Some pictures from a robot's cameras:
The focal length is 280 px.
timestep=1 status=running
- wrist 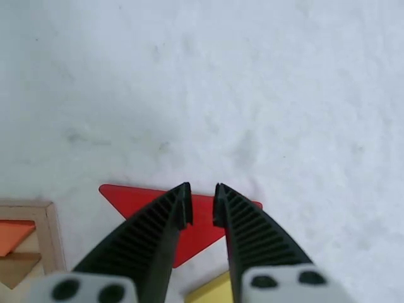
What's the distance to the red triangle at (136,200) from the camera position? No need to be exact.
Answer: 17 cm.
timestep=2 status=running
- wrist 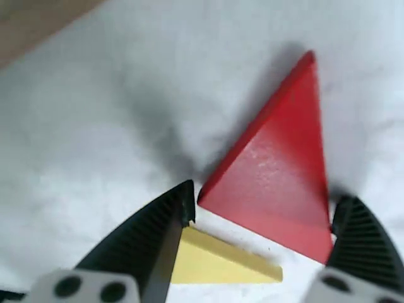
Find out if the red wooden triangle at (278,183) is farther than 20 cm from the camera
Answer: No.
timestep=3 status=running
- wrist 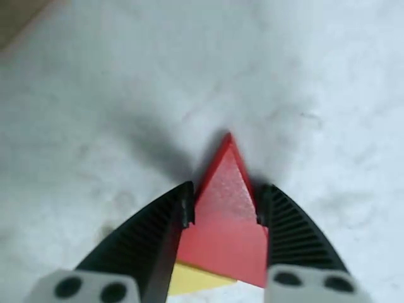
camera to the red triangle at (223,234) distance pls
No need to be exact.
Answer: 12 cm.
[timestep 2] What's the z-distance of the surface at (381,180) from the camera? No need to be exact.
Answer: 9 cm.
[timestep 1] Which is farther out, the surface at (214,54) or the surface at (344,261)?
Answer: The surface at (344,261).
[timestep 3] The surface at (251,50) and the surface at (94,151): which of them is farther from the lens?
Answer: The surface at (94,151).
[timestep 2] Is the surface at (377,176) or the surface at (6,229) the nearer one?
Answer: The surface at (377,176).
